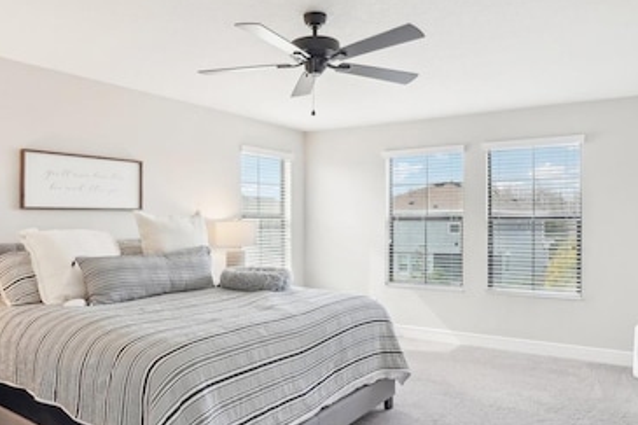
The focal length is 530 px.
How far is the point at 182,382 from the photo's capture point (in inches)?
82.7

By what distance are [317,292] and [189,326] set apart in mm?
1289

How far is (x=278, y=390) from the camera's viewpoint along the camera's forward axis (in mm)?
2513

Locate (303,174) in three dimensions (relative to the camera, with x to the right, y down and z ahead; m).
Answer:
(-0.20, -0.48, 6.73)

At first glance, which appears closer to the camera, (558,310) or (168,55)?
(168,55)

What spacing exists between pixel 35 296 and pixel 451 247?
4093 mm

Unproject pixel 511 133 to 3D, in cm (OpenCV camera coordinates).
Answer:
(194, -78, 544)

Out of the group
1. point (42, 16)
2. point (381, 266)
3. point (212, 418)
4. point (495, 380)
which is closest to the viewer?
point (212, 418)

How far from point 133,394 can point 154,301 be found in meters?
1.27

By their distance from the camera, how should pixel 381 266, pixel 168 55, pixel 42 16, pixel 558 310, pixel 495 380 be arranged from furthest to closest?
pixel 381 266 > pixel 558 310 > pixel 495 380 > pixel 168 55 > pixel 42 16

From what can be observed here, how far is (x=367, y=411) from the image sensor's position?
3.43 metres

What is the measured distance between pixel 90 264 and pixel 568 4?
126 inches

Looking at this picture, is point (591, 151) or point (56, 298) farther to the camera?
point (591, 151)

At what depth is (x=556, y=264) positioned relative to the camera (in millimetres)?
5205

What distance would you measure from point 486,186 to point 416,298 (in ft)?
4.79

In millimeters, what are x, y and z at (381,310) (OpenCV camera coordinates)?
(435, 686, 3651)

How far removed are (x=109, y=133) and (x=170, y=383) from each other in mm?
2975

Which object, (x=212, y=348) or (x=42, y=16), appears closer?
(x=212, y=348)

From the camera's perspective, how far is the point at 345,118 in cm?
585

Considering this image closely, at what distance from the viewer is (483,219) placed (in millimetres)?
5556

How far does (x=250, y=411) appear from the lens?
231cm

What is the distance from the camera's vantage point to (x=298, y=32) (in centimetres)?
323

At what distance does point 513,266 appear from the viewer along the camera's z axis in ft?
17.8
